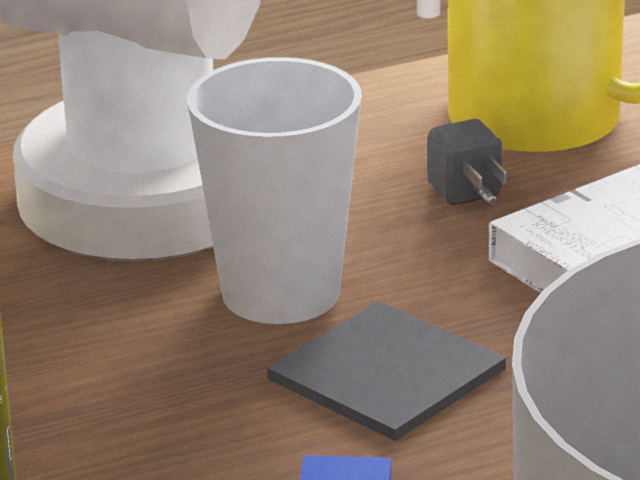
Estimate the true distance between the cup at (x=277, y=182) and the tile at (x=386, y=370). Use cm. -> In the real scene, the cup at (x=277, y=182) and the tile at (x=386, y=370) are separated by 9.3 centimeters, point to point.
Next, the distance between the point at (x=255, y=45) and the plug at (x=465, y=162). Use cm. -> A string stretched from the point at (x=255, y=45) to the plug at (x=465, y=162) would measure 185.7 centimeters.
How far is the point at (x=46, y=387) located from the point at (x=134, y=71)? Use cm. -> A straight line from the point at (x=46, y=387) to the point at (x=134, y=71) would be 15.8 centimeters long.
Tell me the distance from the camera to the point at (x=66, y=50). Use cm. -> Along the camera's viewing axis, the point at (x=66, y=50) is 119.3 centimeters out.
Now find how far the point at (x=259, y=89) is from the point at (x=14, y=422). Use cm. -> The actual distance between the point at (x=14, y=422) and the point at (x=259, y=89) is close to 19.0 centimeters.
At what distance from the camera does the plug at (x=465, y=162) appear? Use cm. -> From the viewpoint of this photo, the plug at (x=465, y=162) is 122.8 centimeters away.
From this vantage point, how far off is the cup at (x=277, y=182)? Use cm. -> Relative to the camera, the cup at (x=277, y=182) sits at a depth of 110.7 centimeters.
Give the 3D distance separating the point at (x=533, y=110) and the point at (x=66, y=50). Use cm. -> The Euclidean distance from the point at (x=533, y=110) to the point at (x=66, y=50) measures 23.8 centimeters.
